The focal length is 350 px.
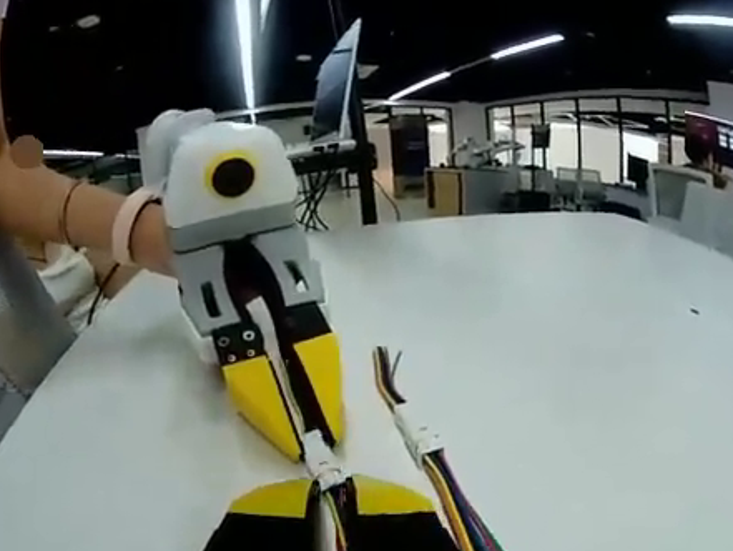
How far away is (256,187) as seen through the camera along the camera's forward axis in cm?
18.1

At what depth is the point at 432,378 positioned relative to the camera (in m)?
0.192

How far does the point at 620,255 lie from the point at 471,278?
0.309 metres

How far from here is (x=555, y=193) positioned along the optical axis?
475.6 cm

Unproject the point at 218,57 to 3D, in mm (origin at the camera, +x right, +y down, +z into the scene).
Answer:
(-1733, -2858, 3551)

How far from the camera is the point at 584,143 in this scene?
4847mm

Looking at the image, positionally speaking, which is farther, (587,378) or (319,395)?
(587,378)

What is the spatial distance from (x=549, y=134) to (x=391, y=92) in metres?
3.007

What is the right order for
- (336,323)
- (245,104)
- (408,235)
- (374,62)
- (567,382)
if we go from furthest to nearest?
1. (245,104)
2. (374,62)
3. (408,235)
4. (336,323)
5. (567,382)

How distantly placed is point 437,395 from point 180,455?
5.35 inches

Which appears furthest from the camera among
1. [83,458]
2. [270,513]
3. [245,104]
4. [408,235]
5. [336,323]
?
[245,104]

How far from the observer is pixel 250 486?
0.119m

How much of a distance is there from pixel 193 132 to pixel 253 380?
0.472ft

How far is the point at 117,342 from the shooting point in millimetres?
250

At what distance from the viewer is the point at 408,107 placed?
5906 mm

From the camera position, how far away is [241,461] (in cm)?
13.3

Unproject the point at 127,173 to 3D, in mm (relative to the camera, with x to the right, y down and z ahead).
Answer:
(-4109, -1970, 4977)

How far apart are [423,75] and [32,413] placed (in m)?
6.335

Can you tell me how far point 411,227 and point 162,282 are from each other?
414 mm

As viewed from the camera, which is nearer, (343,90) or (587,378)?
(587,378)

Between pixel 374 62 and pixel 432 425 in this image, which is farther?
pixel 374 62

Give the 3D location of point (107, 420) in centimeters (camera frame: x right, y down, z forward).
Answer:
(-15.2, 8.1, 15.2)

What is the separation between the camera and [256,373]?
0.468 ft
